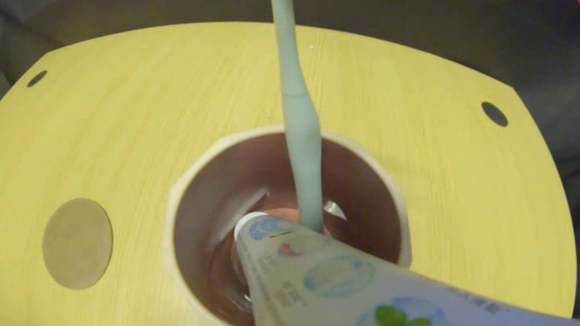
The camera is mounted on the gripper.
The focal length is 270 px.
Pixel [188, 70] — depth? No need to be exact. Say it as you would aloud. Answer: Twelve inches
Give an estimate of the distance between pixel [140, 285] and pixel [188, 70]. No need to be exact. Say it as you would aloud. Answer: Eleven inches
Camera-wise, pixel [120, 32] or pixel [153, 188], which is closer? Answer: Pixel [153, 188]
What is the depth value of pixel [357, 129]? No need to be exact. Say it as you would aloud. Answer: Ten inches
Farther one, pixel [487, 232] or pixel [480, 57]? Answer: Pixel [480, 57]
